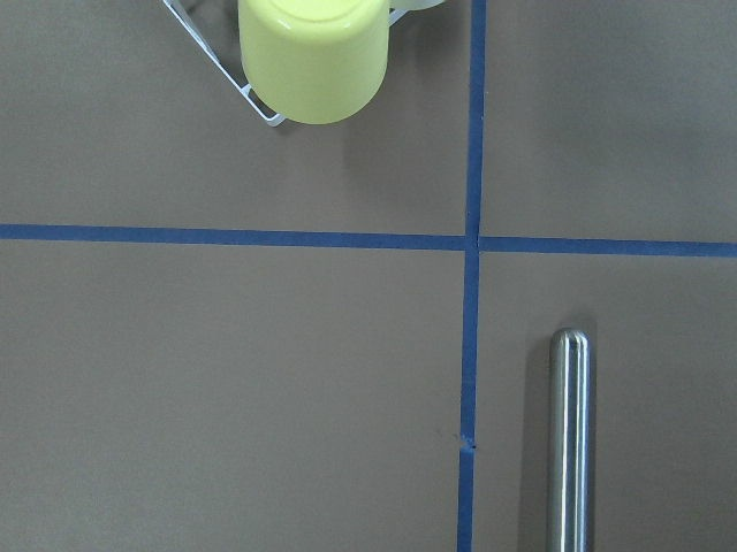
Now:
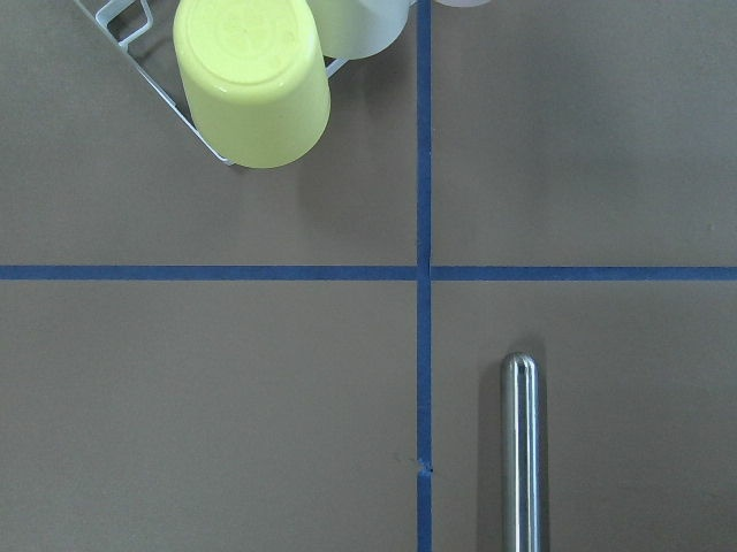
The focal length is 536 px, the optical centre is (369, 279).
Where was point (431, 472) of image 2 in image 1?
[474, 448]
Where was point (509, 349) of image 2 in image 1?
[559, 324]
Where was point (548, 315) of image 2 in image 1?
[601, 290]
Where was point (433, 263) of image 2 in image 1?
[482, 234]
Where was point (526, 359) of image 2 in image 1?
[578, 335]
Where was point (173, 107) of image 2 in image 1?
[217, 63]
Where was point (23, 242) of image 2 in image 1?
[62, 201]
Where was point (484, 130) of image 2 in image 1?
[539, 94]
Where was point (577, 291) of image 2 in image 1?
[632, 266]
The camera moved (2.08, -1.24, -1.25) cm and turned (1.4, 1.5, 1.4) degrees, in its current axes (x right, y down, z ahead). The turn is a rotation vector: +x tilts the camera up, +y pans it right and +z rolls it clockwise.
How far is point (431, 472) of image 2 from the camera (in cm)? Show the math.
Same point in image 1: (474, 448)
Lens distortion: small
Without the rotation = (474, 448) rotated by (-1.4, -1.5, -1.4) degrees = (465, 459)
Disparity in x = 465 - 431 = 34 px
Pixels from centre = 465 - 369 = 96 px
Depth = (focal length * move right - pixels from centre * move ahead) / disparity = (536 * 2.08 - 96 * (-1.25)) / 34 = (1114.88 - (-120)) / 34 = 1234.88 / 34 = 36.3 cm
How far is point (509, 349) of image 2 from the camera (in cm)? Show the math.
Same point in image 1: (559, 324)
Lens distortion: small
Without the rotation = (559, 324) rotated by (-1.4, -1.5, -1.4) degrees = (545, 332)
Disparity in x = 545 - 509 = 36 px
Pixels from centre = 545 - 369 = 176 px
Depth = (focal length * move right - pixels from centre * move ahead) / disparity = (536 * 2.08 - 176 * (-1.25)) / 36 = (1114.88 - (-220)) / 36 = 1334.88 / 36 = 37.1 cm
